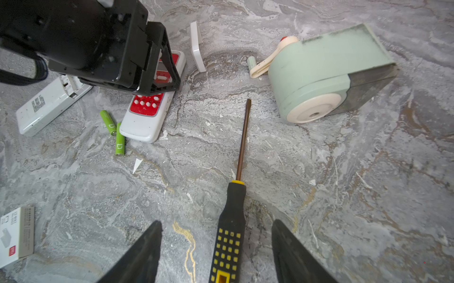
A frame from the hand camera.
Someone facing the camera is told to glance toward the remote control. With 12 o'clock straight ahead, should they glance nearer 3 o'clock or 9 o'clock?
3 o'clock

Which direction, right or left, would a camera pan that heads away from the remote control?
Right

